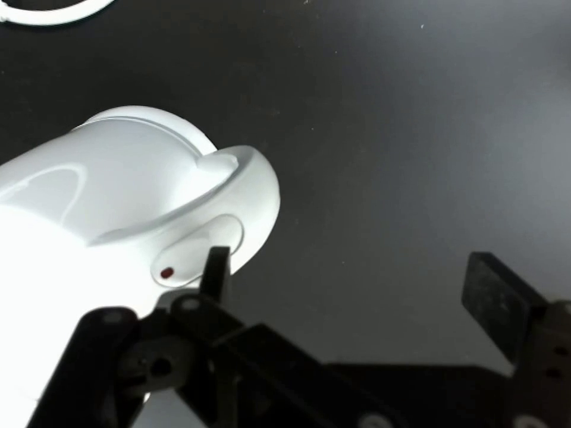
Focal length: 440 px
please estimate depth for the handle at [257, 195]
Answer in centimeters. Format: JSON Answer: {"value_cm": 19.0}
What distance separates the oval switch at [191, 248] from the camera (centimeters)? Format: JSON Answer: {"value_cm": 16.7}
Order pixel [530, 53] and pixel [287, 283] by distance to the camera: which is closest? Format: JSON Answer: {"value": "pixel [530, 53]"}
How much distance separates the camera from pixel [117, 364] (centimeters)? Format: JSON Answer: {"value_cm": 9.2}
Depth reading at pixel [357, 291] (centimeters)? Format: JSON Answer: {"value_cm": 37.3}
